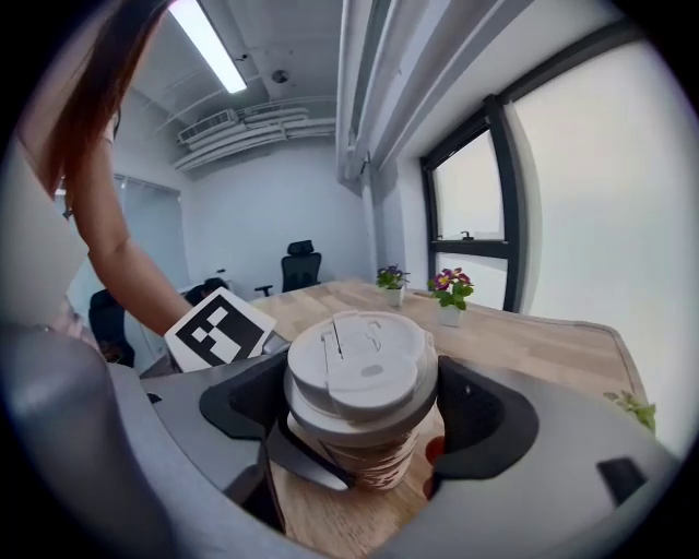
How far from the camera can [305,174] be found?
2244mm

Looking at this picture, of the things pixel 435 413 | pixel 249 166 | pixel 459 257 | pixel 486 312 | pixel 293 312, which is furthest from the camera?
pixel 249 166

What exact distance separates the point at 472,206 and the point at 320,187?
83.05 inches

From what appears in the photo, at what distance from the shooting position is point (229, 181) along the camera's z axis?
2.088 m

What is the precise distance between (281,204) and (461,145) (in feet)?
7.827

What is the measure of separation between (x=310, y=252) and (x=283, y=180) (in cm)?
133.8

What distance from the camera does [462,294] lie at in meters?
0.363

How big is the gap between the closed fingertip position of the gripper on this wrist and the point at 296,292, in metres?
0.963

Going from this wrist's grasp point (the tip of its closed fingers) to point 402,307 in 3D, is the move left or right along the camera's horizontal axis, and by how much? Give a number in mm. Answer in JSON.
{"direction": "right", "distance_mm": 172}

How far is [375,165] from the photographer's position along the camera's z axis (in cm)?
194.3

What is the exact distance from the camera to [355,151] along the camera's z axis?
1.518m

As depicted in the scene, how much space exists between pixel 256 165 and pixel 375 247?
7.680ft

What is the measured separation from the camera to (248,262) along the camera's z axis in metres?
2.356

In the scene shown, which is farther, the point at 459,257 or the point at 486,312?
the point at 459,257

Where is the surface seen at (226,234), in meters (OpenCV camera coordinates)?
(-2.122, -0.711, 2.225)

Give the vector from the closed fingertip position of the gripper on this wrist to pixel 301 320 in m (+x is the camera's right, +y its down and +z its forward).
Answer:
(-0.192, 0.101, 0.463)

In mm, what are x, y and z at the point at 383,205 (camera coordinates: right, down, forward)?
(350, -944, 2040)

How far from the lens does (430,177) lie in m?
1.356

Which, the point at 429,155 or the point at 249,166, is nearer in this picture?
the point at 429,155

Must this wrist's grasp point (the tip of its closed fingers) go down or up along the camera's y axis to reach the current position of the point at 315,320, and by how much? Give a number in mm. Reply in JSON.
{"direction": "down", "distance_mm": 96}

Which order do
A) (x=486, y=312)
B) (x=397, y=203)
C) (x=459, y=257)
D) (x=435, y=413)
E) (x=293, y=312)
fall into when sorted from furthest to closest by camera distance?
(x=397, y=203), (x=459, y=257), (x=293, y=312), (x=486, y=312), (x=435, y=413)

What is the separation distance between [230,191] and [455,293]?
3233mm

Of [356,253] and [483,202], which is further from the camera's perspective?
[356,253]

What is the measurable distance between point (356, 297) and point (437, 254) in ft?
3.815

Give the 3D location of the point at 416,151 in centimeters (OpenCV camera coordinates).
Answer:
(54.5, -116.3, 124.4)

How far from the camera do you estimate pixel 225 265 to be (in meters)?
2.303

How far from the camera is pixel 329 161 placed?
7.368 feet
